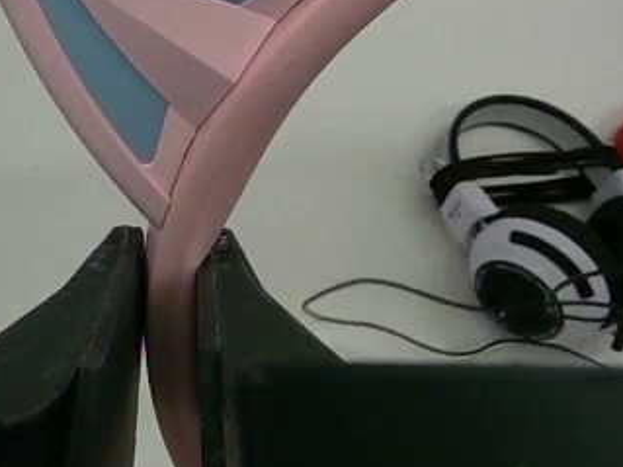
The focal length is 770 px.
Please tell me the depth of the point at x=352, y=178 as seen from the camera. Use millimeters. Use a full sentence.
The point at x=352, y=178 lies at roughly 603 mm from the camera.

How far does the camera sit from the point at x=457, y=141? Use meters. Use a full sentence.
The camera is separated from the point at x=457, y=141 by 0.644 m.

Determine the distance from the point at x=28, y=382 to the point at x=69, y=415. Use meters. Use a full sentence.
The estimated distance from the point at x=69, y=415 to the point at x=28, y=382 is 0.011 m.

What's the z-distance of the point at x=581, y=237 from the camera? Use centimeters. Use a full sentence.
In this image, the depth of the point at x=581, y=237 is roughly 52.7 cm.

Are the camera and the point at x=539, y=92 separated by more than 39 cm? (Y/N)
Y.

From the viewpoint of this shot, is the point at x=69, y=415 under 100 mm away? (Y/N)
Y.

